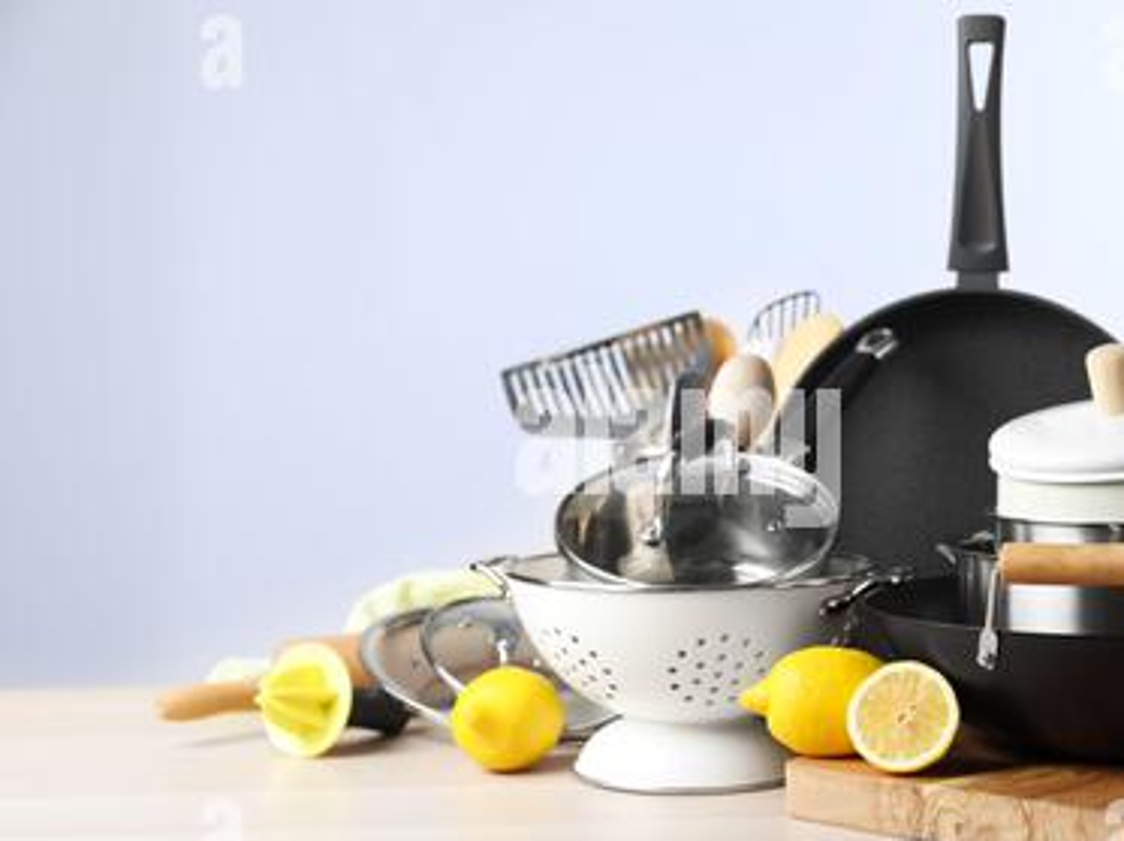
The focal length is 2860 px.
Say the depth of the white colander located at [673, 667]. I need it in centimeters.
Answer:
Estimated at 171.0 cm.
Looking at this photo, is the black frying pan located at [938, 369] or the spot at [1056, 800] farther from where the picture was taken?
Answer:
The farther one is the black frying pan located at [938, 369].
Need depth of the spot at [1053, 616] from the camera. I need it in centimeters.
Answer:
That's 161.7 cm.
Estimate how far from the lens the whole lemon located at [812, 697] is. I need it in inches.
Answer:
65.1 in.
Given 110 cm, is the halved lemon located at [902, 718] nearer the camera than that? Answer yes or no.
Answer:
No
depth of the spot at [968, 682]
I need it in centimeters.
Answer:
Roughly 163.3 cm.
